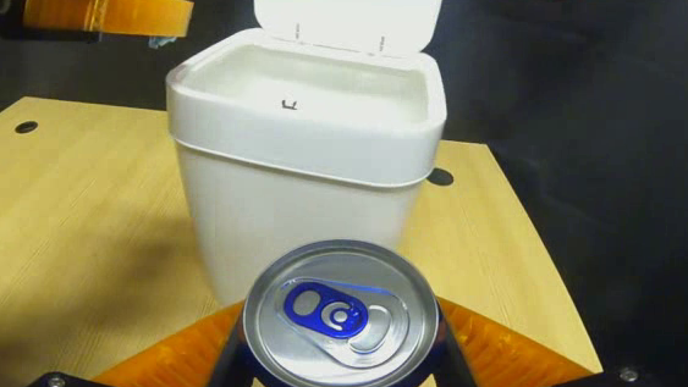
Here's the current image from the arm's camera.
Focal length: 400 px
| the table at (39,239) depth (cm) | 42 |
| the bin at (307,178) depth (from camera) (cm) | 26 |
| farther target (point (353,304), point (584,176)) | point (584,176) |
